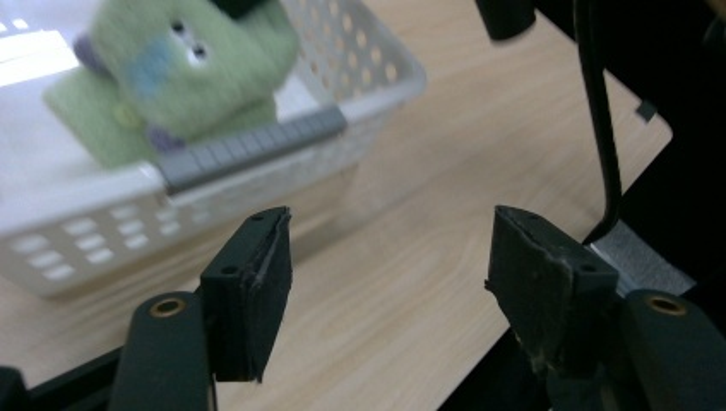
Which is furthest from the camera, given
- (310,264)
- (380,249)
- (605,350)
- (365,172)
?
(365,172)

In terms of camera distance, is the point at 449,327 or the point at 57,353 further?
the point at 449,327

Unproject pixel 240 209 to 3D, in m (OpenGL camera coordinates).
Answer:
(-0.068, -0.002, -0.206)

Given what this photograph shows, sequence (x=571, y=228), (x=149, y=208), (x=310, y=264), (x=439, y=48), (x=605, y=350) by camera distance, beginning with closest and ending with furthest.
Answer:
(x=605, y=350) → (x=149, y=208) → (x=310, y=264) → (x=571, y=228) → (x=439, y=48)

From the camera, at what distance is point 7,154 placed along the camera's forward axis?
18.9cm

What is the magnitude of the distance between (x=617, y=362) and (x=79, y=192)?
0.141m

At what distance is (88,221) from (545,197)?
31.5 cm

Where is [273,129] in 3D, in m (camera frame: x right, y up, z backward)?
(-0.036, 0.031, -0.148)

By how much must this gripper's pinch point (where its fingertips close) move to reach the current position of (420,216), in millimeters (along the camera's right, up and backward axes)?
(30, 0, -146)

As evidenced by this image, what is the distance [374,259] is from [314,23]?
0.541 ft

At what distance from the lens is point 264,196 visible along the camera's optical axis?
0.212m

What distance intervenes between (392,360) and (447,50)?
0.321 m

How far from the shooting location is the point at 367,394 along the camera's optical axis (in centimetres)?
18.7

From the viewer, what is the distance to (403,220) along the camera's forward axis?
9.97 inches

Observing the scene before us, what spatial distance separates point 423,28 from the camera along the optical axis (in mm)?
398

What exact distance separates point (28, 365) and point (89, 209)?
8.9 cm

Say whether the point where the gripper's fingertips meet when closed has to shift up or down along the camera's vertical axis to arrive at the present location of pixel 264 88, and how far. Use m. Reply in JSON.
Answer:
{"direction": "up", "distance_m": 0.058}

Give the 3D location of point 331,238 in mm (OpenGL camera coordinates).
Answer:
(-19, -20, -227)

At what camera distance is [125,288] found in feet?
0.576

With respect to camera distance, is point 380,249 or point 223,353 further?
point 380,249

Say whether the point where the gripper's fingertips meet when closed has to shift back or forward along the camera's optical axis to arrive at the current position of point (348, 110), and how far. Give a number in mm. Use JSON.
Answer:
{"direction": "forward", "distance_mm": 55}

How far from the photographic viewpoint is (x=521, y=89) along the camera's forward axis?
40.0cm

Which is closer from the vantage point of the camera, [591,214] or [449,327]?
[449,327]

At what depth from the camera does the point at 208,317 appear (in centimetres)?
6.9

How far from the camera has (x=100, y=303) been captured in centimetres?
16.9

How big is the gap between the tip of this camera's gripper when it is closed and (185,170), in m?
0.074

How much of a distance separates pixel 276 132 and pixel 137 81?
0.055 m
